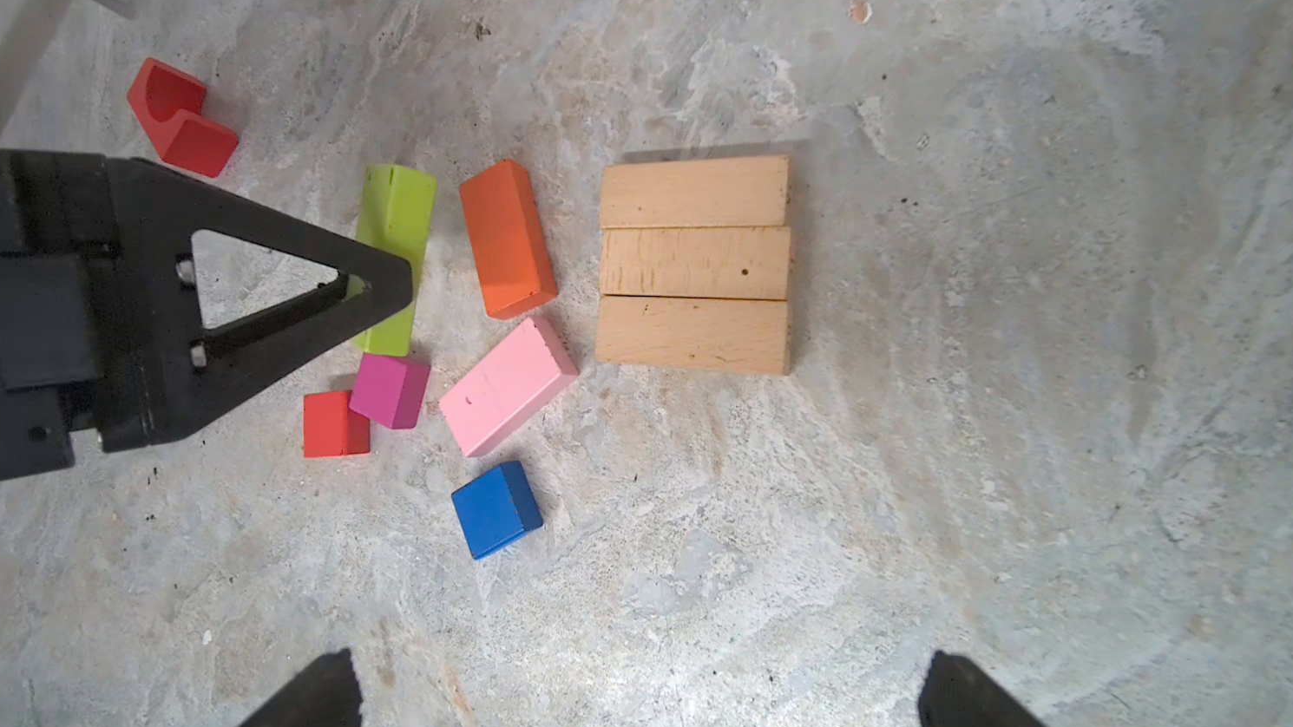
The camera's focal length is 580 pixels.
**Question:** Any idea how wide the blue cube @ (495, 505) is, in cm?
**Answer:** 3.3 centimetres

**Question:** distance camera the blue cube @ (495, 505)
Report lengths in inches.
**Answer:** 9.8 inches

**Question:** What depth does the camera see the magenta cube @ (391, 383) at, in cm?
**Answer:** 27.4 centimetres

